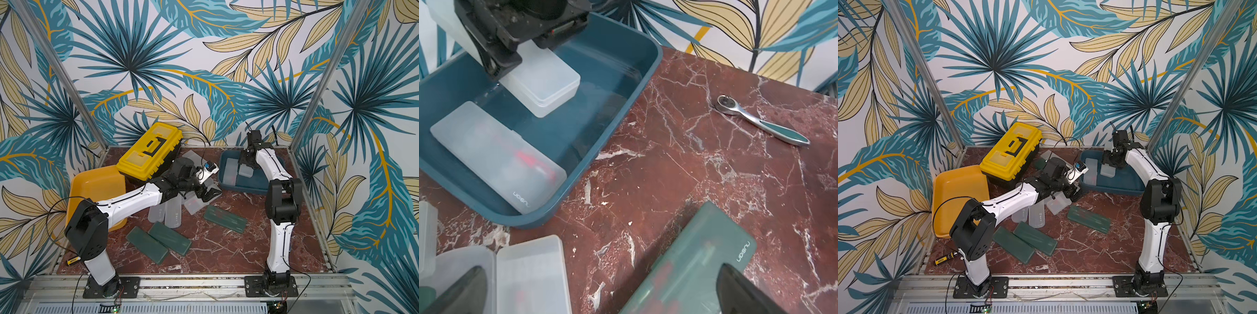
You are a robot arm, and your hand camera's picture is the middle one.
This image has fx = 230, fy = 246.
distance from fingertips to the dark green flat plastic case at (674, 295) in inches?
I estimate 7.4 inches.

